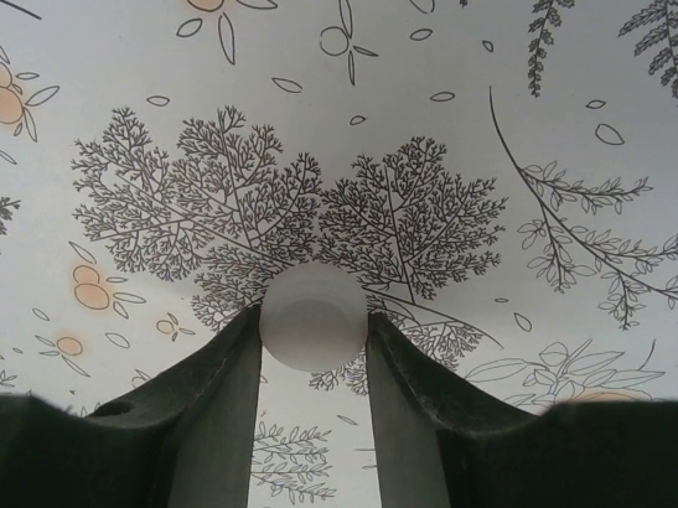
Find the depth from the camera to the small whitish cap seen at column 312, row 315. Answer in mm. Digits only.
135
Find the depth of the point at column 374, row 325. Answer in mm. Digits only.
127
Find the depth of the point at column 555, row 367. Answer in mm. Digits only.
162
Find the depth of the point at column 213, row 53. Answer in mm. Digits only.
116
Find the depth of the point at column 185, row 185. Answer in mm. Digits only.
133
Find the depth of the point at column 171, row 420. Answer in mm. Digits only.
64
